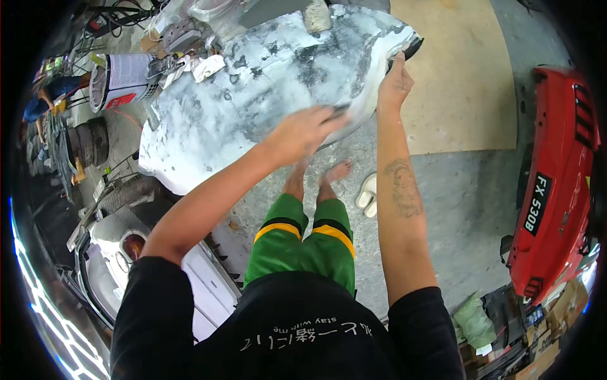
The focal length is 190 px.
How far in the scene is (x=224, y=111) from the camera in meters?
0.399

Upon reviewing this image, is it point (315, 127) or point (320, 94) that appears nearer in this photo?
point (315, 127)

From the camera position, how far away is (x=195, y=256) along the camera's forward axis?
1231 mm

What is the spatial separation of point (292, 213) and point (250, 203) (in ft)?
2.671

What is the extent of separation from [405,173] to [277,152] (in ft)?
0.702

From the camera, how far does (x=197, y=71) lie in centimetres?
34.1

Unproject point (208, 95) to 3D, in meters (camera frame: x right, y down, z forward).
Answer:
(-0.247, -0.241, 0.381)

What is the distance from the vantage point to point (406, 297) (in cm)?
20.4

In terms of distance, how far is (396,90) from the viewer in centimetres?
29.4

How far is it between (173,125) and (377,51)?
55.7 cm

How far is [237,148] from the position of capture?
43.7cm

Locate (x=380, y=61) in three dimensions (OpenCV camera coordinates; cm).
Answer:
(14.4, -27.0, 30.7)

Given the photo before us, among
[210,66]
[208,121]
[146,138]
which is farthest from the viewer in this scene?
[146,138]

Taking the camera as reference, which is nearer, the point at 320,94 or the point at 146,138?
the point at 320,94

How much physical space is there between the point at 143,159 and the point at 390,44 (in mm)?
844

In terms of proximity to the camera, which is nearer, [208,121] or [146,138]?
[208,121]

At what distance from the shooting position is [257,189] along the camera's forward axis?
140.3 centimetres

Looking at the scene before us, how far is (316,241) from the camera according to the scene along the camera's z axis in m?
0.607

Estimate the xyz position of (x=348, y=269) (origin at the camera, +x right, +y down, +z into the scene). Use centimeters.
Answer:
(11.4, 22.2, 53.3)

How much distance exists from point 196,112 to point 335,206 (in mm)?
645

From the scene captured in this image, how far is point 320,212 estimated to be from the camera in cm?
81.6

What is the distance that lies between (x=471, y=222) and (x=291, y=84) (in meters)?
1.855

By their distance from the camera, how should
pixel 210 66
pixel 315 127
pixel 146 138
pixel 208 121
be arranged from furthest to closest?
pixel 146 138 > pixel 208 121 > pixel 210 66 > pixel 315 127
